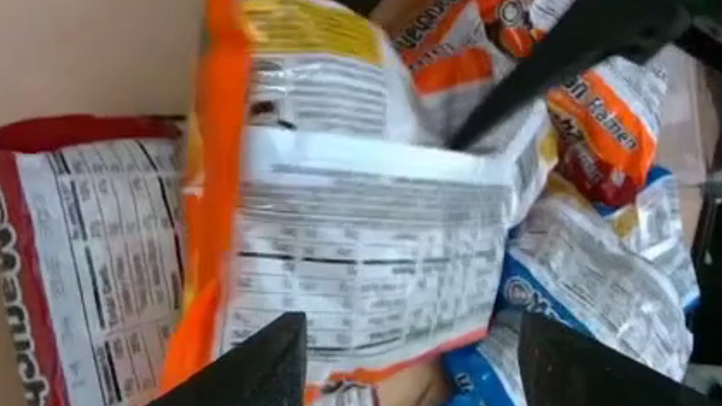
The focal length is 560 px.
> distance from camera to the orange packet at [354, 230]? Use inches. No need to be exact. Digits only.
6
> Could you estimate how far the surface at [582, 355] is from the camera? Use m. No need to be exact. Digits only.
0.08
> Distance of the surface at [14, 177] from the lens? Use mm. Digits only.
119
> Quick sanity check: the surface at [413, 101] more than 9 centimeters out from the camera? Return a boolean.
true
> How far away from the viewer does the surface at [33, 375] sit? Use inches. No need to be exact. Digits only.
5
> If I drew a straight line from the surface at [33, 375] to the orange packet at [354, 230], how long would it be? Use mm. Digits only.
83
